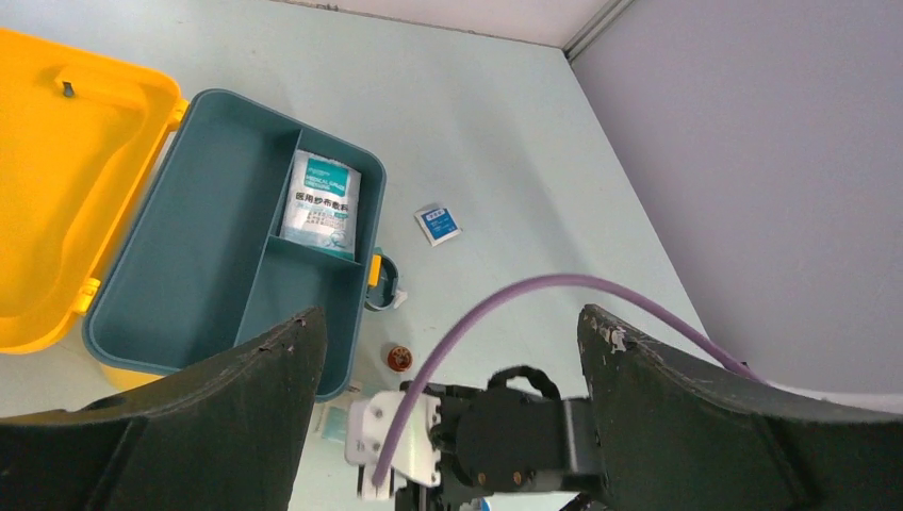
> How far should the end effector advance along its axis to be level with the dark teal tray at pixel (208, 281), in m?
0.109 m
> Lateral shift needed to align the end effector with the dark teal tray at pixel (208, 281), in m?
Left 0.169 m
